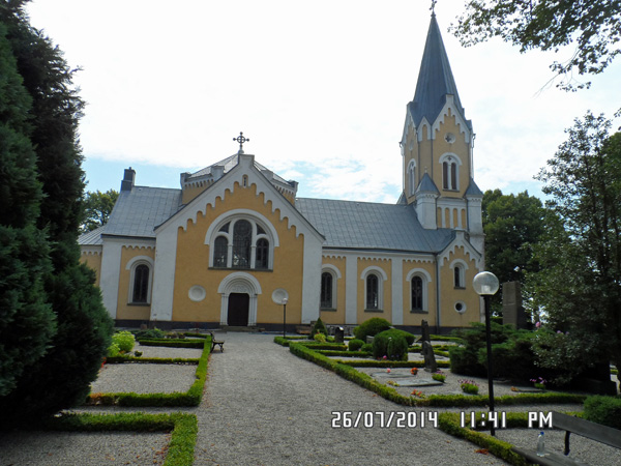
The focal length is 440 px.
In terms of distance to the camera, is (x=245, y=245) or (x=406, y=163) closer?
(x=245, y=245)

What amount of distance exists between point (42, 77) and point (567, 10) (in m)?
9.03

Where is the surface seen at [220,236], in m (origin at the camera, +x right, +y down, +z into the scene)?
(-5.44, 0.22, 26.64)

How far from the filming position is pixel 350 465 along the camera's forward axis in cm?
540

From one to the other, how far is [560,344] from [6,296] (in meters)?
10.5

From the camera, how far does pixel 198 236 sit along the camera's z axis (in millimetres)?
26062

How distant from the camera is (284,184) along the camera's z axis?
32.7m

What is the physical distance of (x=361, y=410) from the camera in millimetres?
7930

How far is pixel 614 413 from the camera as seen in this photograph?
22.5 ft

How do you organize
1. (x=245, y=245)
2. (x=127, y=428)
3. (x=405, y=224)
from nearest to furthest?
1. (x=127, y=428)
2. (x=245, y=245)
3. (x=405, y=224)

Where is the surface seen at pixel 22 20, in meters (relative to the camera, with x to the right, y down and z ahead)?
(-4.21, -3.11, 6.41)

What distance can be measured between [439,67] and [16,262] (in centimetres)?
3764

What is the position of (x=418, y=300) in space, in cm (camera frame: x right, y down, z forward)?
(766, 480, 3109)

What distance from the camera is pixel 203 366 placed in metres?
11.5

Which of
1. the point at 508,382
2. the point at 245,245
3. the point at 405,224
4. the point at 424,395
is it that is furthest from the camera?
the point at 405,224

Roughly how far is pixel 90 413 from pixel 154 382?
3.04m

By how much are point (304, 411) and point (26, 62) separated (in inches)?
280

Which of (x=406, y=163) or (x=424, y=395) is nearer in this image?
(x=424, y=395)

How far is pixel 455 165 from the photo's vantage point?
35.6 meters

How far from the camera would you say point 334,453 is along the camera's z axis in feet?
19.0

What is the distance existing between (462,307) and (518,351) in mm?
20233

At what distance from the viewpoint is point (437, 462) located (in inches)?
221

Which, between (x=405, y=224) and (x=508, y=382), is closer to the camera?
(x=508, y=382)
